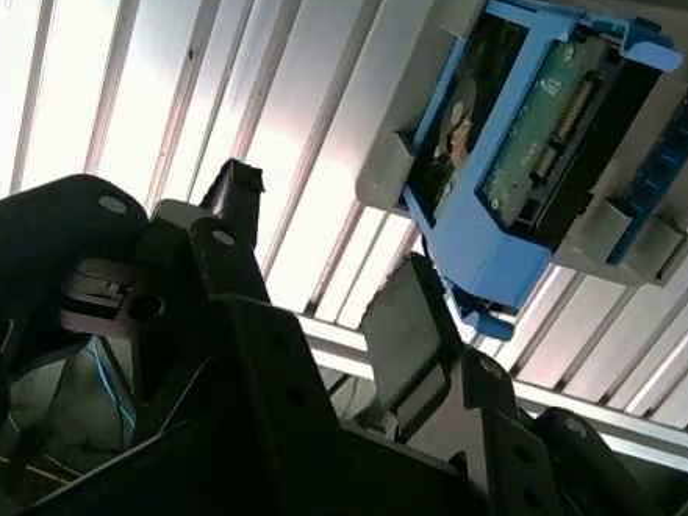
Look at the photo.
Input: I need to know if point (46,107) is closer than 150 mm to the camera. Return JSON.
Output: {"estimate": false}
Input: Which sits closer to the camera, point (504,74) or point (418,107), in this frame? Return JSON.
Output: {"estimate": "point (504,74)"}
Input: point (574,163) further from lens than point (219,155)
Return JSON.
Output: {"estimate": false}
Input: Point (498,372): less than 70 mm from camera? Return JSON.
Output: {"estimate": false}
